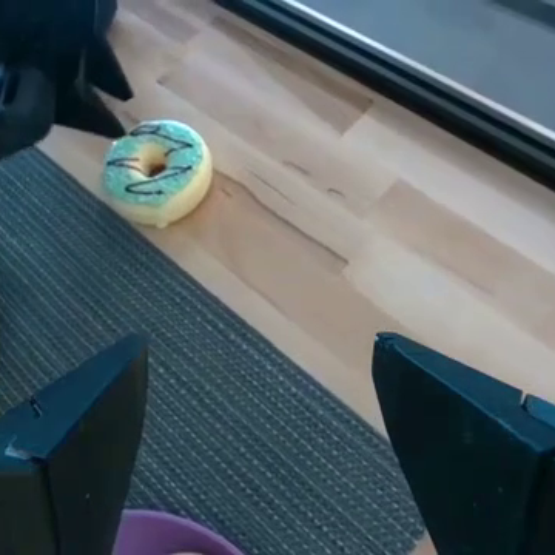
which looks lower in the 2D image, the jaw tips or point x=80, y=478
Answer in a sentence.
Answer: In the 2D image, point x=80, y=478 appears lower than the jaw tips.
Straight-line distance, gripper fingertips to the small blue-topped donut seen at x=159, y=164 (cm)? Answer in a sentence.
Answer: Measured at the fingertips, my distance to the small blue-topped donut seen at x=159, y=164 is 28.9 cm.
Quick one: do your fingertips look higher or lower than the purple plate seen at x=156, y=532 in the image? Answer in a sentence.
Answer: The fingertips are higher in the image.
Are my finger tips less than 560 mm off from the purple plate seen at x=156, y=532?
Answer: Yes
